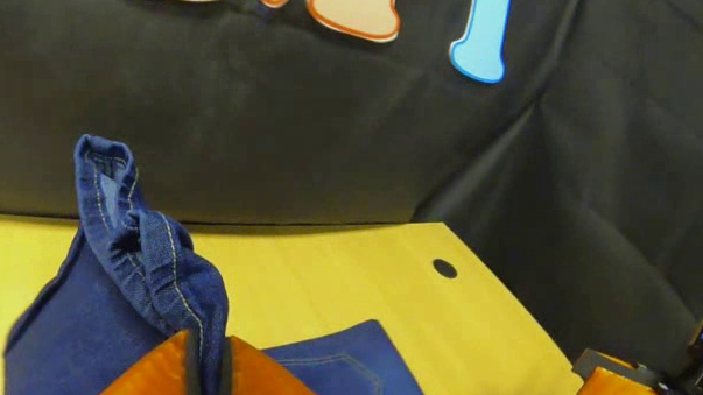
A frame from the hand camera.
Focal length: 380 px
- depth of the spot at (100, 84): 294mm
- depth of the spot at (330, 147): 513mm
- depth of the spot at (191, 2): 285mm
- depth of the spot at (462, 226): 816mm
- depth of the spot at (170, 106): 356mm
- depth of the spot at (262, 386): 100mm
